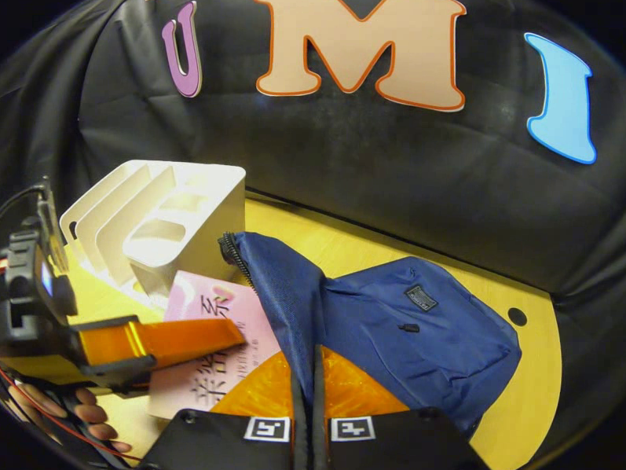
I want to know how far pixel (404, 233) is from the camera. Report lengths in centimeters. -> ~52.4 cm
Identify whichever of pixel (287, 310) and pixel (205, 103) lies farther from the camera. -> pixel (205, 103)
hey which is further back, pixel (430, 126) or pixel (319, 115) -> pixel (319, 115)
